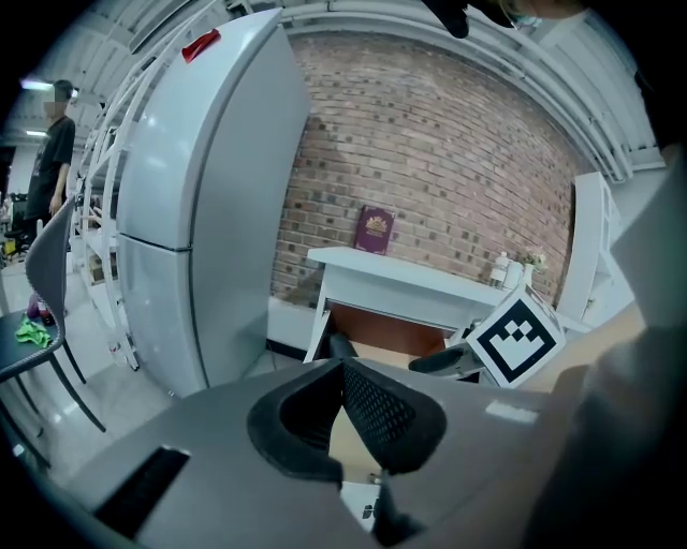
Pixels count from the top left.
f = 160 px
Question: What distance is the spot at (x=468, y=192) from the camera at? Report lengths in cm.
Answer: ~71.0cm

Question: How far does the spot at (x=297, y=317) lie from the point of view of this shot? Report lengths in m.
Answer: ~0.928m

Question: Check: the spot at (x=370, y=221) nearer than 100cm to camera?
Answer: Yes

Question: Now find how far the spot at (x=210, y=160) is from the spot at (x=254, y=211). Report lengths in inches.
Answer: ~10.6in

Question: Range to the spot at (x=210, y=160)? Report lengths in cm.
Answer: ~29.0cm

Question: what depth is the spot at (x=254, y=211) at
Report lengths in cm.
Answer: ~55.6cm

